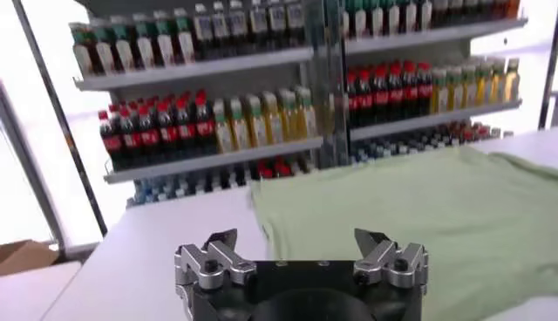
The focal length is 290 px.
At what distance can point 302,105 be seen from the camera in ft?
2.966

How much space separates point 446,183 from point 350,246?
8.84 inches

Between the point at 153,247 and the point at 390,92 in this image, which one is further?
the point at 390,92

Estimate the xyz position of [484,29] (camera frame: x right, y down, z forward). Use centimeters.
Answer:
(65.7, -43.5, 91.2)

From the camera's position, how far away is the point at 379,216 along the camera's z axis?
0.420 metres

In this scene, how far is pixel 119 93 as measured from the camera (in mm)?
1021

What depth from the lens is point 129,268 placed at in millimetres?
390

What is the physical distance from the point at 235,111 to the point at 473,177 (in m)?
0.619

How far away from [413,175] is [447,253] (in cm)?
19.9

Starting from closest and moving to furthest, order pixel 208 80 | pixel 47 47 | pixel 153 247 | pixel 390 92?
pixel 153 247, pixel 390 92, pixel 208 80, pixel 47 47

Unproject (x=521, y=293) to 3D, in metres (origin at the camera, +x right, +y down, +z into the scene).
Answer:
(0.236, 0.125, 0.277)

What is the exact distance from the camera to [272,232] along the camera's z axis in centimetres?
42.0

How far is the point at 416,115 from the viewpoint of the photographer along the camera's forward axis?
3.122 ft

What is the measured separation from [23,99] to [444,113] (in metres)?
2.001

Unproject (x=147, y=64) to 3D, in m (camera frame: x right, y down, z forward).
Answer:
(-0.371, -0.283, 0.809)

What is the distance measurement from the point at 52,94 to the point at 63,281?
0.789m

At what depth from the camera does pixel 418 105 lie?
94.2 cm

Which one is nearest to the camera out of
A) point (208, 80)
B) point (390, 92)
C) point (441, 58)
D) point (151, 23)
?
point (151, 23)

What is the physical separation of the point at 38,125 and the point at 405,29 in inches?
73.38

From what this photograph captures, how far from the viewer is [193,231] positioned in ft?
1.465

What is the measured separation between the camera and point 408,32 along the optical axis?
877 millimetres

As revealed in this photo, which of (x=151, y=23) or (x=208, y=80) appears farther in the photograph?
(x=208, y=80)
